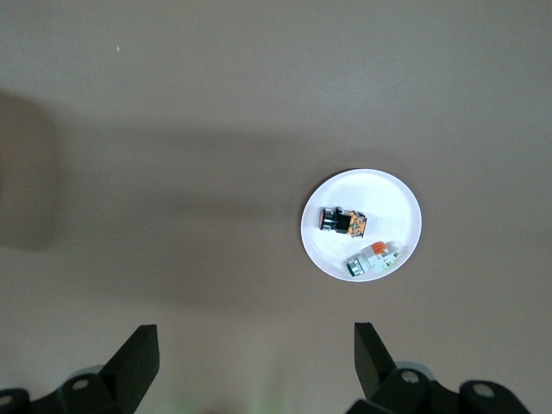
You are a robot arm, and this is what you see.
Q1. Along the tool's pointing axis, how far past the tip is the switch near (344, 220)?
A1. 34.0 centimetres

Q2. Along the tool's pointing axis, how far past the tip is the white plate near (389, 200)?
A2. 34.9 centimetres

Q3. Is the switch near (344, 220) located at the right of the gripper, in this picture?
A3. yes

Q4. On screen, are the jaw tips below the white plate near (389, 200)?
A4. yes

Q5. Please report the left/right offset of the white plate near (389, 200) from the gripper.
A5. 18.4 centimetres right

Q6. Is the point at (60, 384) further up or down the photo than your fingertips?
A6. down

